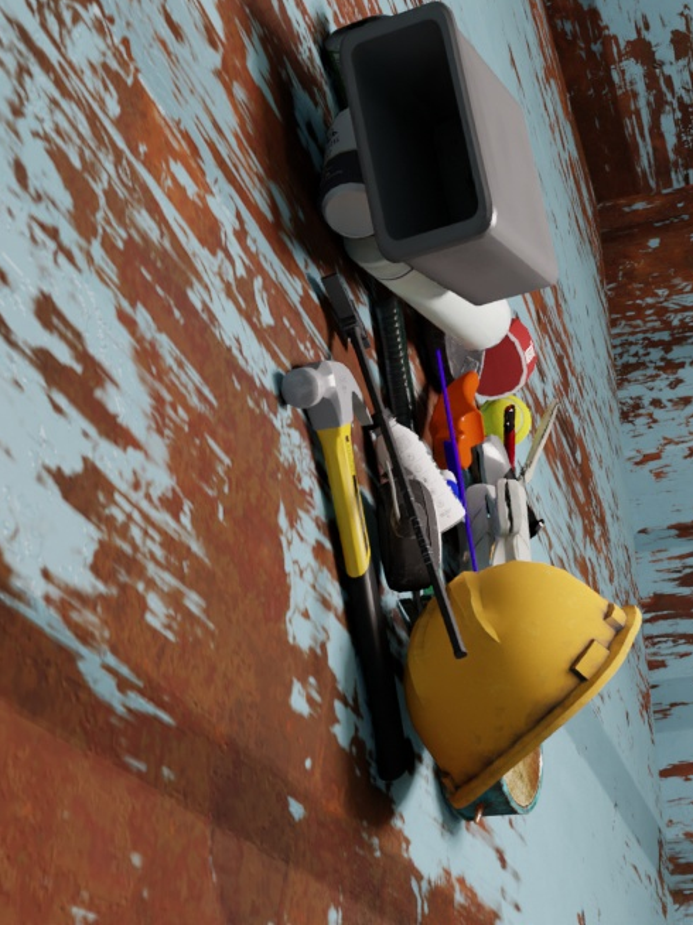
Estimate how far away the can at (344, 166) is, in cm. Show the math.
Edges: (336, 114), (361, 239)
Real size across the line of sight ≈ 10.8 cm
Size in pixels = sqrt((361 - 336)^2 + (239 - 114)^2) = 127 px
Focal length ≈ 1300 px
Distance from the camera = focal length * real size / size in pixels = 1300 * 10.8 / 127 = 110.6 cm
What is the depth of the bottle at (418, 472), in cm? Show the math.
Edges: (375, 441), (451, 528)
Real size across the line of sight ≈ 9.9 cm
Size in pixels = sqrt((451 - 375)^2 + (528 - 441)^2) = 116 px
Distance from the camera = focal length * real size / size in pixels = 1300 * 9.9 / 116 = 110.9 cm
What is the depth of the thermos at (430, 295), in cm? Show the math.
Edges: (345, 247), (510, 327)
Real size across the line of sight ≈ 17.1 cm
Size in pixels = sqrt((510 - 345)^2 + (327 - 247)^2) = 183 px
Distance from the camera = focal length * real size / size in pixels = 1300 * 17.1 / 183 = 121.5 cm
